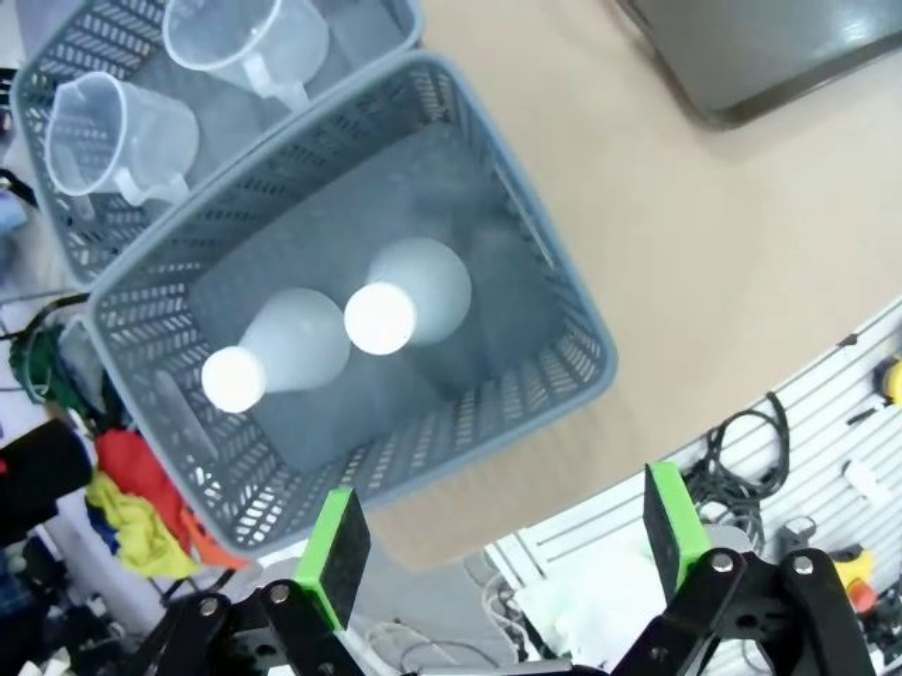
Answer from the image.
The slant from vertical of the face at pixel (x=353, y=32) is 89°.
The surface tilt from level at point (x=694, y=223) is 0°.
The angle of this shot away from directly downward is 13°.
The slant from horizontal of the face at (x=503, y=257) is 2°.
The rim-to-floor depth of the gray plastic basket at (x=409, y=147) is 0.123 m.
